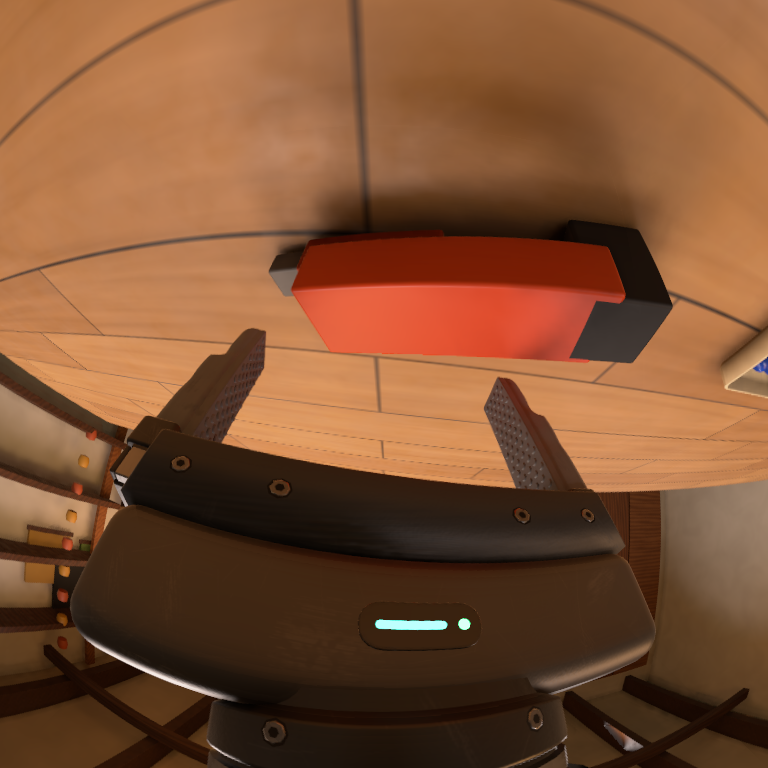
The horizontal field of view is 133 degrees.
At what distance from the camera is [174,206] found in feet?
0.434

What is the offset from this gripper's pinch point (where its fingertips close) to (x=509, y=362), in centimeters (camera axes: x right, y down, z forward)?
(9.5, -1.0, 8.3)

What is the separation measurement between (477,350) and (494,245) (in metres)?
0.048

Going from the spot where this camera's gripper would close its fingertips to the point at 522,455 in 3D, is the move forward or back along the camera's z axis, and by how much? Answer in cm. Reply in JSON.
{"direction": "back", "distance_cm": 3.5}

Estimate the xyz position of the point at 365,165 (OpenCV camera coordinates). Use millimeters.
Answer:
(-7, -88, 113)

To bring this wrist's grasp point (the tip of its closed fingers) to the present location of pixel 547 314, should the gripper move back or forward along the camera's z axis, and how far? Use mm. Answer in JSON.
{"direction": "back", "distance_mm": 40}

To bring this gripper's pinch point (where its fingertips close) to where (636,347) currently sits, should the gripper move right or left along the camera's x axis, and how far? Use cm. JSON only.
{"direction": "right", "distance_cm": 11.2}

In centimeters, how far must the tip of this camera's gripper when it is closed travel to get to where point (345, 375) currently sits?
14.4

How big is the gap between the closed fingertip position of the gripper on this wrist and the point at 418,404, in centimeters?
18.4

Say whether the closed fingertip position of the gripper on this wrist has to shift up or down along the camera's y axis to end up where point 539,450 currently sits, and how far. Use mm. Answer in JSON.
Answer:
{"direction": "down", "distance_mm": 30}

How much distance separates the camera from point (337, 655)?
3.3 centimetres

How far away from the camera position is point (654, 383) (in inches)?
8.86

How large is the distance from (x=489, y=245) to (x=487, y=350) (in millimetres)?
48

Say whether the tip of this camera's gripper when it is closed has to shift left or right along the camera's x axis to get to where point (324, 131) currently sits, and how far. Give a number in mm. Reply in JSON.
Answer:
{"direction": "left", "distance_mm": 22}

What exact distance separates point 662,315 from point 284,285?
0.586ft

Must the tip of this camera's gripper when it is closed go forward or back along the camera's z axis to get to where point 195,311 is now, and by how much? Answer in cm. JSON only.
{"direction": "forward", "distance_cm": 7.0}

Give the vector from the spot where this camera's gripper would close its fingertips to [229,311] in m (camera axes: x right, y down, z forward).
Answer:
(-0.112, -0.047, 0.067)

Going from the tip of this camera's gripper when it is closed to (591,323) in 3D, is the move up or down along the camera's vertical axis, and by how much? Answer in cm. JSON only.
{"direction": "up", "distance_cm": 1.8}

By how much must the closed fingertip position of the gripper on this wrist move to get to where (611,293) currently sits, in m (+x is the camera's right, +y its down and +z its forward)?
(0.081, -0.026, -0.058)

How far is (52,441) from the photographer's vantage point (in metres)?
1.551
